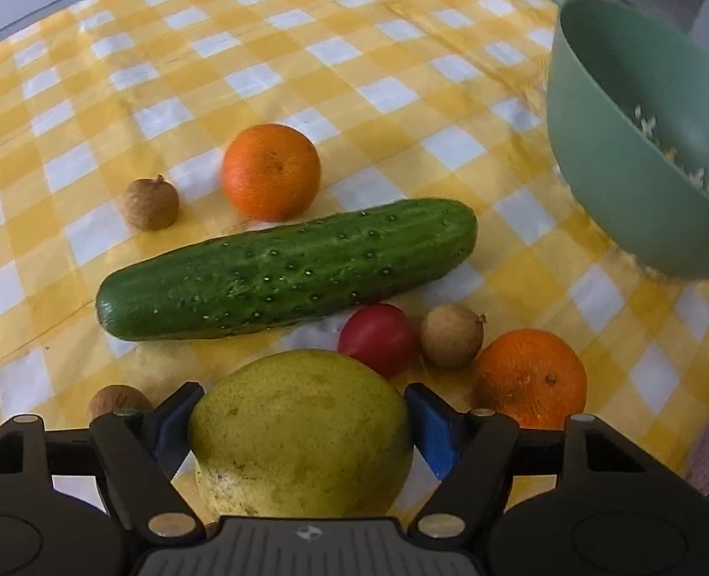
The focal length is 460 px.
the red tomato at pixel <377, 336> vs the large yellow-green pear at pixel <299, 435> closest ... The large yellow-green pear.
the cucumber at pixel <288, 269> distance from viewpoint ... 16.1 cm.
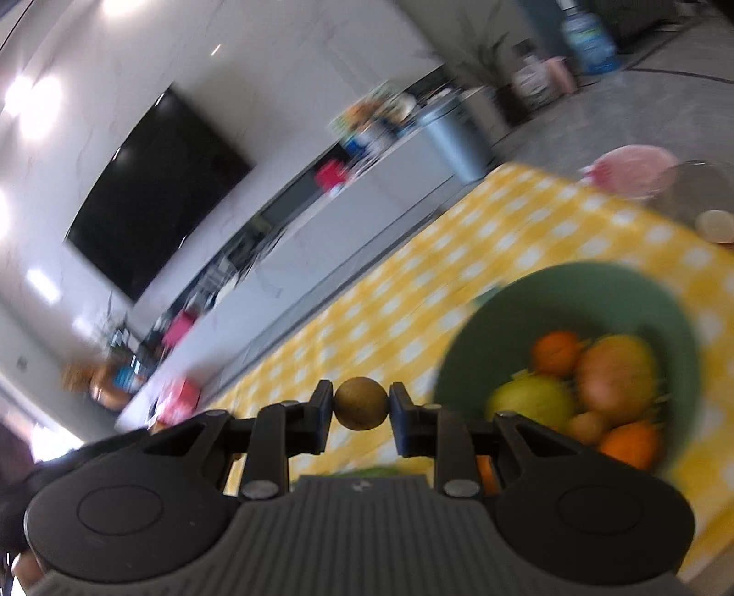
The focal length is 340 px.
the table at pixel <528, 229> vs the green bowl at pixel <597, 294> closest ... The green bowl.
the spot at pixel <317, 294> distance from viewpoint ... 178.8 cm.
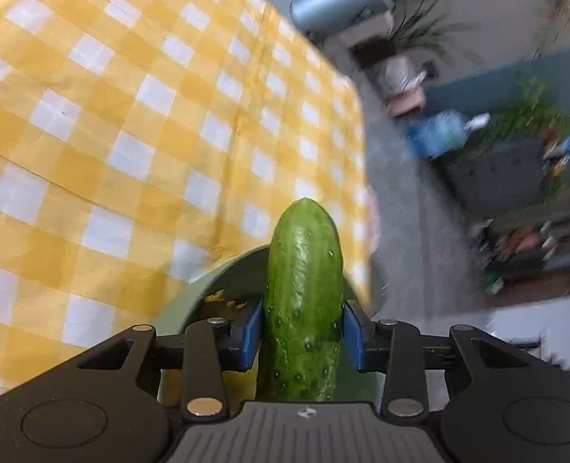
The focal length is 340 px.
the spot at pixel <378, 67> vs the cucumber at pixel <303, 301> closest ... The cucumber at pixel <303, 301>.
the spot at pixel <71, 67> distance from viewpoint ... 16.8 cm.
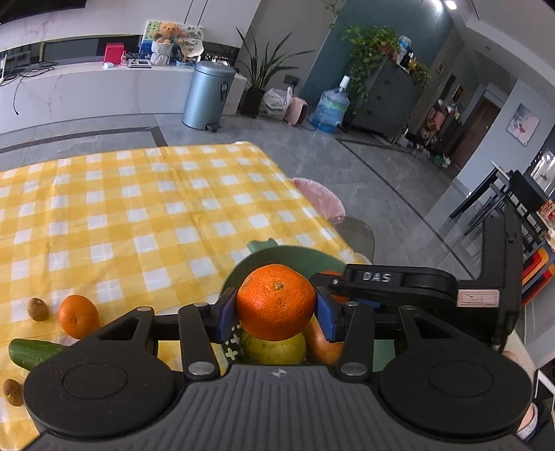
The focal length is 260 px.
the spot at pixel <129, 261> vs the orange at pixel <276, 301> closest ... The orange at pixel <276, 301>.
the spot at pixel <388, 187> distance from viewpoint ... 194.3 cm.
